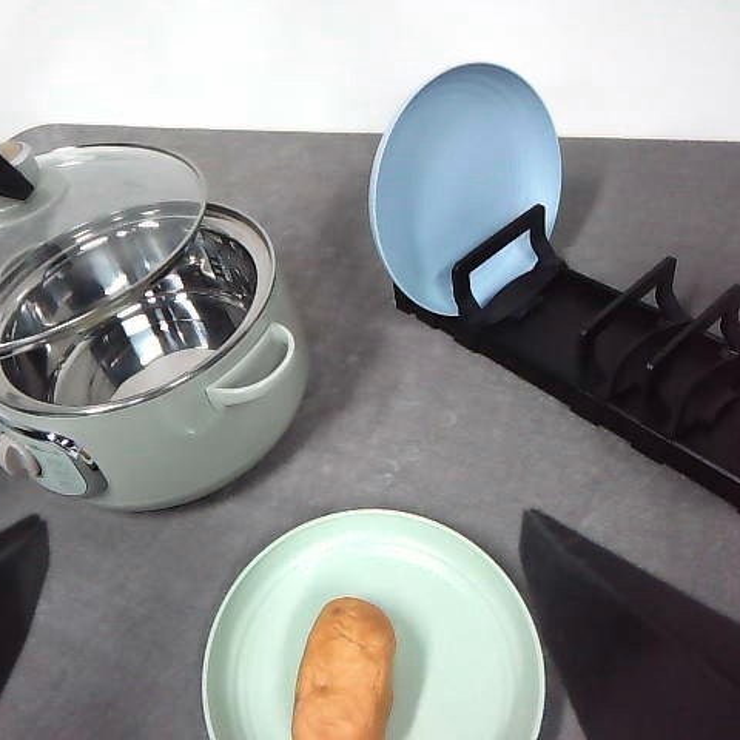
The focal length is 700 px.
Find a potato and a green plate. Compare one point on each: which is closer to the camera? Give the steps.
Potato: pixel (346, 669), depth: about 38.1 cm
Green plate: pixel (457, 617), depth: about 43.4 cm
Comparison: 38.1 < 43.4
Answer: potato
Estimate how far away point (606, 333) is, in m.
0.551
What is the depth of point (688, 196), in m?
0.664
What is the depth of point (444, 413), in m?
0.553
